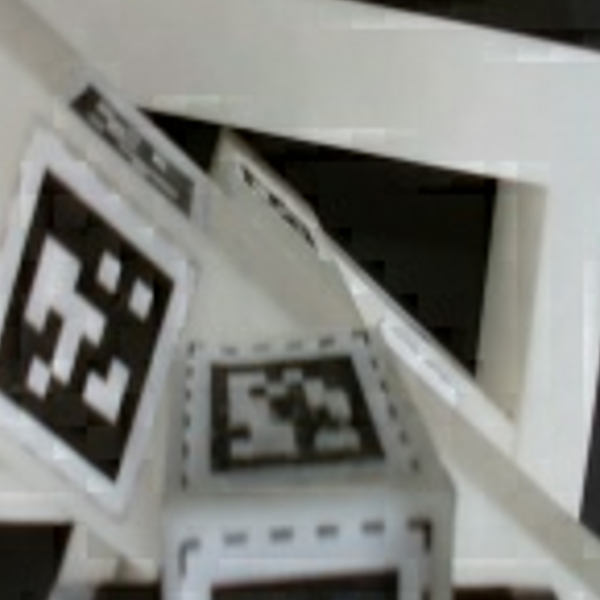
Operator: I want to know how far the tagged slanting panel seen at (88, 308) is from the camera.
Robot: 10 cm
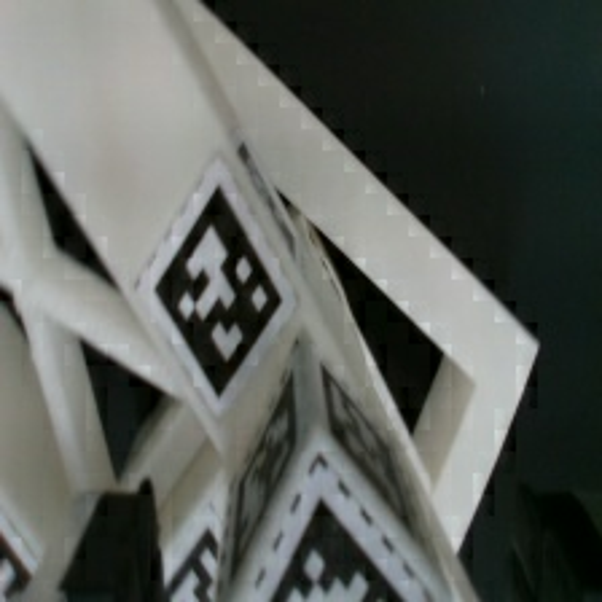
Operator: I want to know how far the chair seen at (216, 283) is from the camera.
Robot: 10 cm
